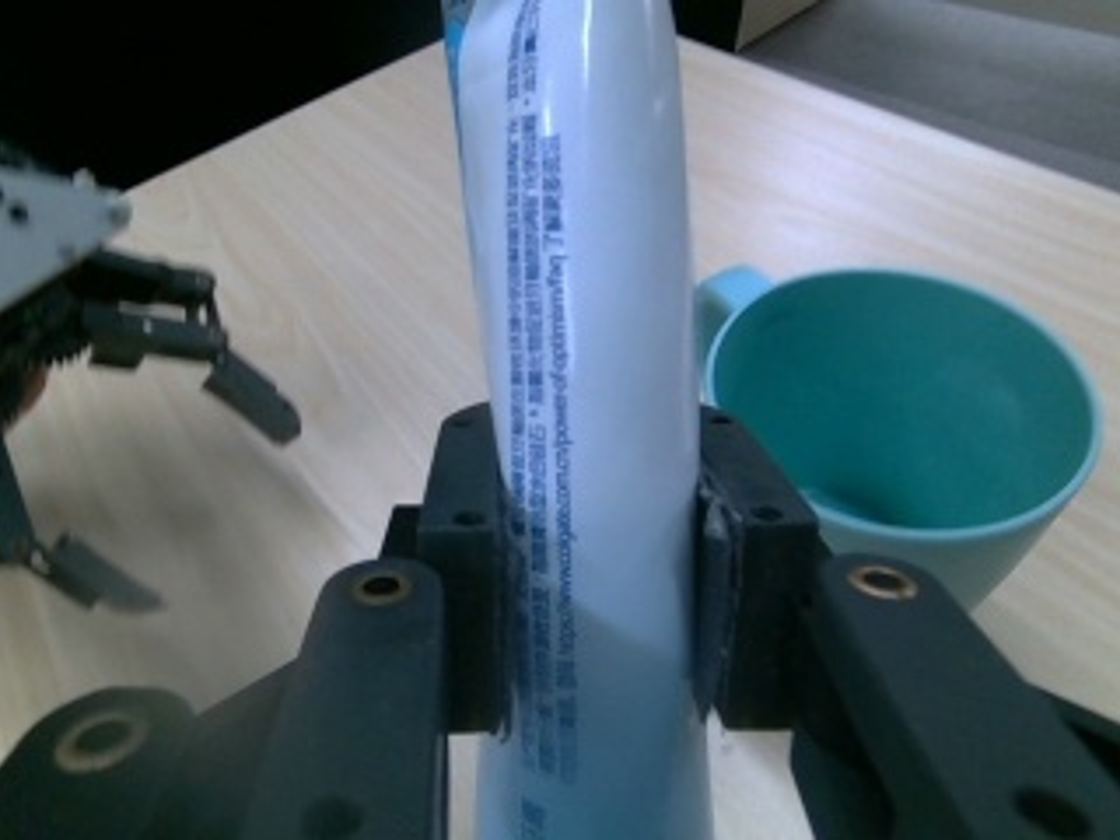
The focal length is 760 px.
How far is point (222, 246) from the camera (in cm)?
45.7
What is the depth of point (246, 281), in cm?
43.0
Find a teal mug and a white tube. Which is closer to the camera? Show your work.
Teal mug: pixel (918, 400), depth ≈ 22.6 cm
White tube: pixel (593, 771), depth ≈ 8.4 cm
Depths: 8.4 < 22.6
Closer to the camera: white tube
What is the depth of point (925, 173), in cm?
39.0
